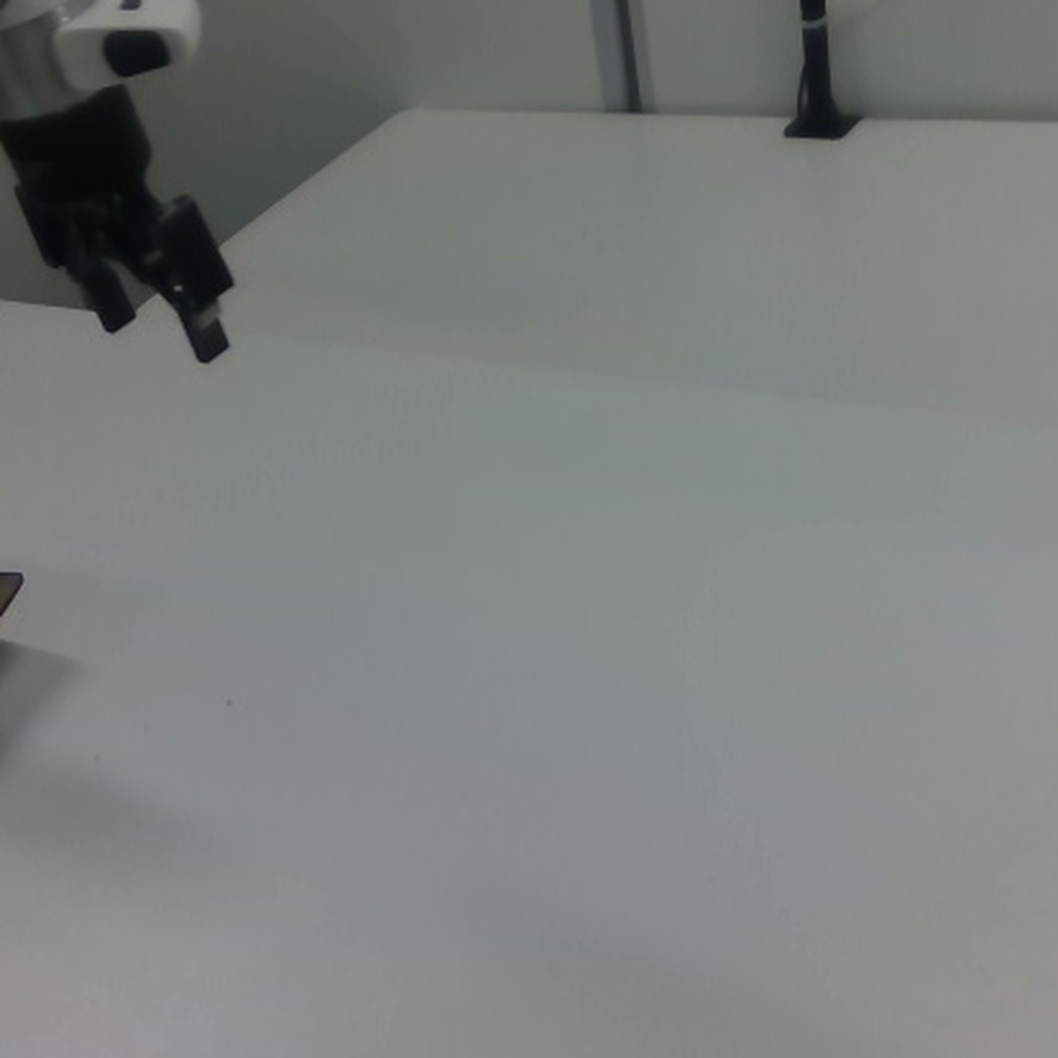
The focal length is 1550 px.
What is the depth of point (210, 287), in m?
0.866
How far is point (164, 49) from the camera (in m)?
0.806
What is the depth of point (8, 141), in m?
0.832
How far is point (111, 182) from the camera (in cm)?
84.4
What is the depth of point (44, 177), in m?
0.837
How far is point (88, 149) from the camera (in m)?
0.831
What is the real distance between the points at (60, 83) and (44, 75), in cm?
0.9
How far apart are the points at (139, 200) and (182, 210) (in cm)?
3.1
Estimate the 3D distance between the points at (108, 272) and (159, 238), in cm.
12.1
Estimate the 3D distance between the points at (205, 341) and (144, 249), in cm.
6.2
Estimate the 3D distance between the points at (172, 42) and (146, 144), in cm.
7.8
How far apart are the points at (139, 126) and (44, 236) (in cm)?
11.6
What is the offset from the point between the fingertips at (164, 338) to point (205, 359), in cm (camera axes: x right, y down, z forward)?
3.2, 1.4, -3.6
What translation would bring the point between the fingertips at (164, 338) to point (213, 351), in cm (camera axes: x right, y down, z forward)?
3.7, 1.0, -4.1
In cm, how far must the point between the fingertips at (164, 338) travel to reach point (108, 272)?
5.6
